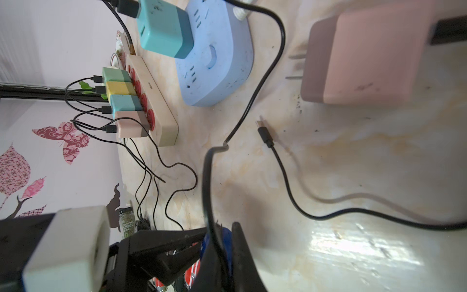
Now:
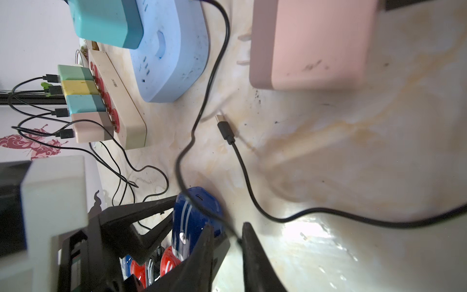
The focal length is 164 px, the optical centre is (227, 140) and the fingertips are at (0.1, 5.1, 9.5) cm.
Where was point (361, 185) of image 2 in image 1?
[399, 190]
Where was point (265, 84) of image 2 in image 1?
[316, 98]
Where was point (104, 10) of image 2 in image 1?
[167, 27]
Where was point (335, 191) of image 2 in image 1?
[372, 195]
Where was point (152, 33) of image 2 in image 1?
[204, 47]
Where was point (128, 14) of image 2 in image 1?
[183, 30]
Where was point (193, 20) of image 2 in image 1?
[243, 37]
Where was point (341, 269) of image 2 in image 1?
[375, 266]
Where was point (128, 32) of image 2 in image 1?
[182, 45]
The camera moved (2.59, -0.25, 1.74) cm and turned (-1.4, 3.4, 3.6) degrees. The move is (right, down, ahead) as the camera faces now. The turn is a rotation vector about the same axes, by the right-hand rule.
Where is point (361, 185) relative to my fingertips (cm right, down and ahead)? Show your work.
Match in image 1: (399, 190)
Lens distortion: small
With the camera's turn undone = (399, 190) rotated by (1.4, -3.4, -3.6) degrees = (381, 173)
Disparity in x = 381 - 361 = 20 px
Pixels from centre = 381 - 227 = 154 px
Depth = (focal length · move right - pixels from centre · move ahead) / disparity = (164 · 2.59 - 154 · 1.74) / 20 = (424.76 - 267.96) / 20 = 156.8 / 20 = 7.8 cm
Right of the camera ≈ 6.4 cm
Down from the camera ≈ 2.0 cm
Offset = (right, down, depth) - fingertips = (6.4, 2.0, 7.8) - (0.1, 5.1, 9.5) = (6.3, -3.1, -1.7) cm
If I closed now, would that point be between the fingertips? no
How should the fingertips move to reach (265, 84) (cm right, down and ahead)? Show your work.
Match in image 1: (316, 98)
Lens distortion: small
With the camera's turn undone = (316, 98) rotated by (1.4, -3.4, -3.6) degrees = (302, 90)
Disparity in x = 302 - 265 = 37 px
Pixels from centre = 302 - 227 = 75 px
Depth = (focal length · move right - pixels from centre · move ahead) / disparity = (164 · 2.59 - 75 · 1.74) / 37 = (424.76 - 130.5) / 37 = 294.26 / 37 = 8.0 cm
Right of the camera = (x - centre x) · depth / focal length = (265 - 227) · 8.0 / 164 = 1.9 cm
Down from the camera = (y - centre y) · depth / focal length = (84 - 140) · 8.0 / 164 = -2.7 cm
Offset = (right, down, depth) - fingertips = (1.9, -2.7, 8.0) - (0.1, 5.1, 9.5) = (1.8, -7.8, -1.5) cm
If I closed now, would that point be between the fingertips? no
